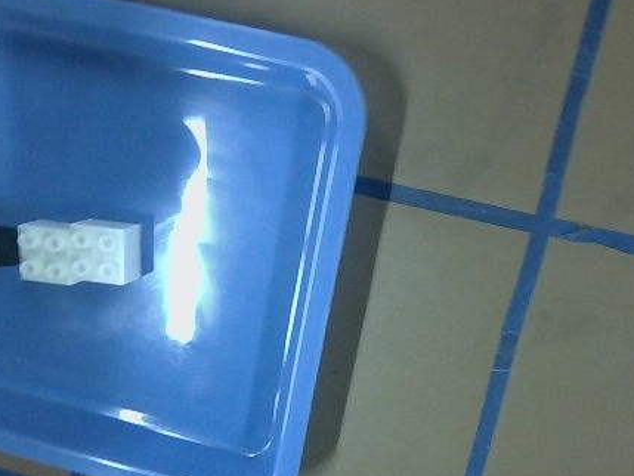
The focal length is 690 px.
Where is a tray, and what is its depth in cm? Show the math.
Pixel: (73, 107)
Endpoints: (60, 465), (150, 8)
Size in the image = sqrt((150 - 60)^2 + (465 - 8)^2) = 466 px
True size ≈ 26.7 cm
Depth = focal length * true size / size in the image = 690 * 26.7 / 466 = 39.5 cm
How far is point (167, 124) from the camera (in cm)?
38.1
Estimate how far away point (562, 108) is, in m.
0.348
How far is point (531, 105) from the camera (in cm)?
35.0
